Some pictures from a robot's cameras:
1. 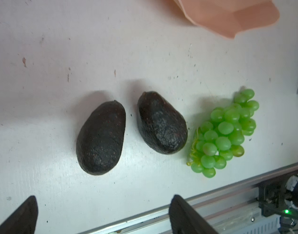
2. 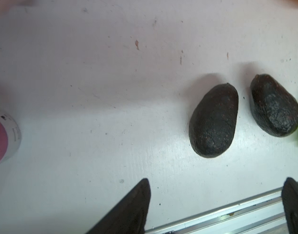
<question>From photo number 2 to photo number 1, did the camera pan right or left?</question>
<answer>right</answer>
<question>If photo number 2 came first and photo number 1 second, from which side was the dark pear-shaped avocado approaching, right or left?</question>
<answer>right</answer>
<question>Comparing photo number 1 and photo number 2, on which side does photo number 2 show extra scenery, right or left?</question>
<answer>left</answer>
